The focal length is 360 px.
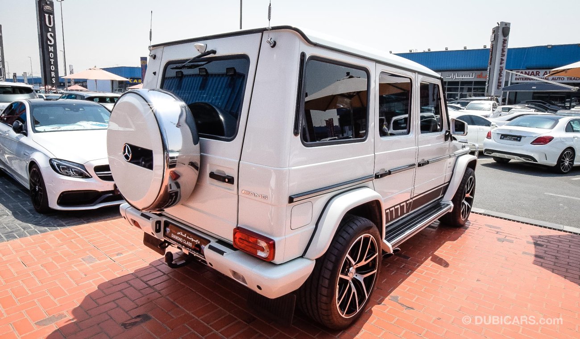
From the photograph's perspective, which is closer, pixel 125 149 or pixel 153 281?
pixel 125 149

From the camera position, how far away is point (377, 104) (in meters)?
3.07

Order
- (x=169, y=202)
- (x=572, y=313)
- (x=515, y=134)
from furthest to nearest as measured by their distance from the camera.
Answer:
(x=515, y=134)
(x=572, y=313)
(x=169, y=202)

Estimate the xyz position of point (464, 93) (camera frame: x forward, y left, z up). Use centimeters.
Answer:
(3678, -1787, 774)

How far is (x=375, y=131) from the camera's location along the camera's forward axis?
3.05 metres

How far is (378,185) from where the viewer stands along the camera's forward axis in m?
3.16

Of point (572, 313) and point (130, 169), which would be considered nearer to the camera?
point (130, 169)

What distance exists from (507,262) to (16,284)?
5185mm

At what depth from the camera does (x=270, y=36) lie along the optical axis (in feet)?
7.65

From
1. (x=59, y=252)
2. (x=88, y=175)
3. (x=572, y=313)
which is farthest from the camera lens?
(x=88, y=175)

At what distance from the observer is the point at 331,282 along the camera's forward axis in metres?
2.55

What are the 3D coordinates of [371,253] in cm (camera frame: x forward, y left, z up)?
(301, -68, -70)

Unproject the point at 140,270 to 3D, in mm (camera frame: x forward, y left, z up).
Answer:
(3691, 1532, -1033)

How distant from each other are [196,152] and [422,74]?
2640 millimetres

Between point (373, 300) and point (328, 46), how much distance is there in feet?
7.49

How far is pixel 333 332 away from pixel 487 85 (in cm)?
3173

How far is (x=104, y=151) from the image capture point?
523 centimetres

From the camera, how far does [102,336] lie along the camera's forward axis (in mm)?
2682

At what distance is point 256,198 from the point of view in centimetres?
231

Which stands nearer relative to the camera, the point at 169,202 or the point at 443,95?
the point at 169,202

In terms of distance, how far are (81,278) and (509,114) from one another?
62.8ft

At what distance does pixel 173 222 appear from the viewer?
9.80ft

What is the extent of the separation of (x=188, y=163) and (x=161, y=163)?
18cm
